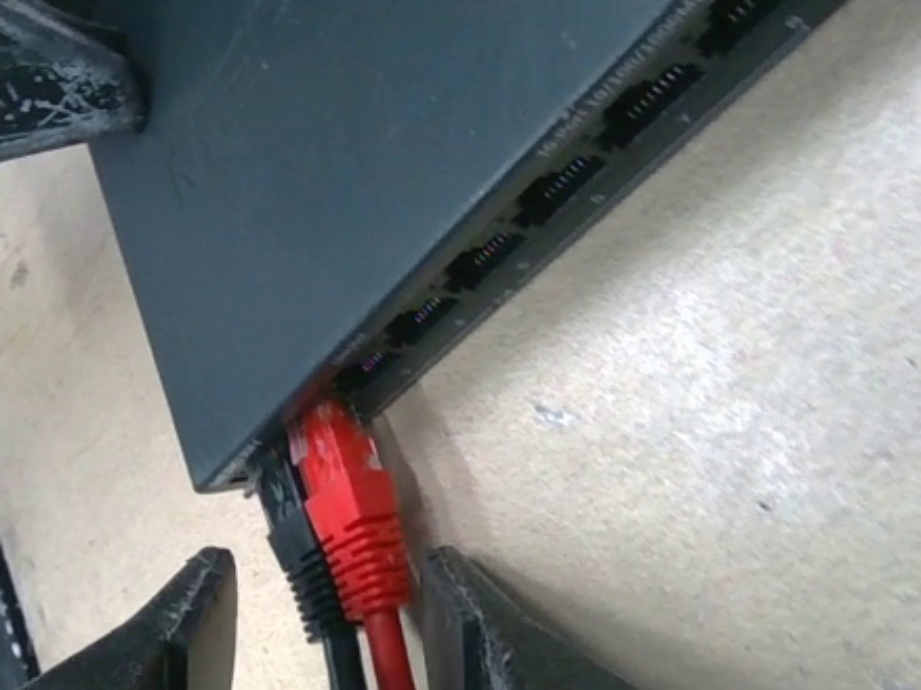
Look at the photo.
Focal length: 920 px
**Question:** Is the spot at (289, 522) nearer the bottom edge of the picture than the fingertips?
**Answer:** no

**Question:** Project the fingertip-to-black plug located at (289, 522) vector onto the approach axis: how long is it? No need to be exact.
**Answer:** 18mm

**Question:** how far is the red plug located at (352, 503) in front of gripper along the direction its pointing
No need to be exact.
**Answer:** 13mm

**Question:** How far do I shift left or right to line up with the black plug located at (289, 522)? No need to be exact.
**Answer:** left 7mm

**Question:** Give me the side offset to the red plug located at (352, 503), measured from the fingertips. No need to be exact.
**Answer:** right 4mm

